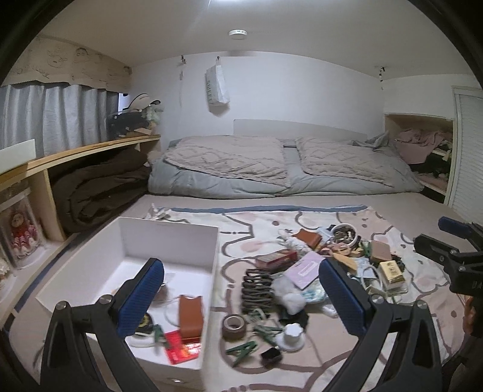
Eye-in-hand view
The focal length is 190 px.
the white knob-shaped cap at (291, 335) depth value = 23.0 centimetres
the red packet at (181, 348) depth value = 22.5 centimetres
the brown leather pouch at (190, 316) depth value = 28.0 centimetres
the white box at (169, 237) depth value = 41.6 centimetres
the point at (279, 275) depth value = 33.0 centimetres
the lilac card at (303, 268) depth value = 37.8 centimetres
